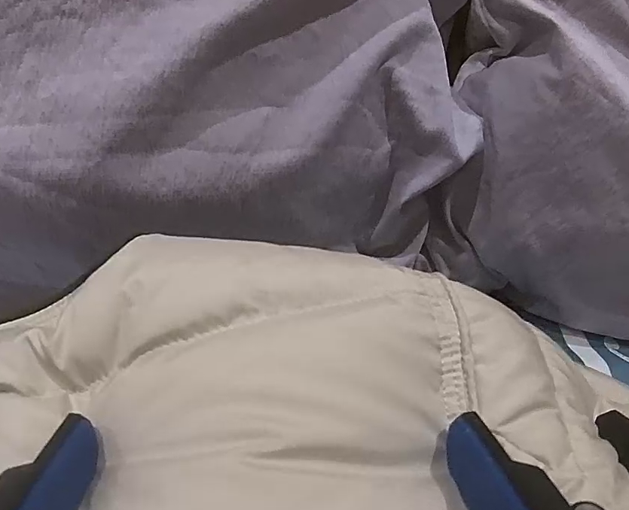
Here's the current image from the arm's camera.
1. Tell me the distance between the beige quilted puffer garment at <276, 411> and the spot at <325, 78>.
about 17.1 cm
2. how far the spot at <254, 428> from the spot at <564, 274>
about 26.6 cm
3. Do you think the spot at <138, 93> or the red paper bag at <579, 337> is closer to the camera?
red paper bag not visible
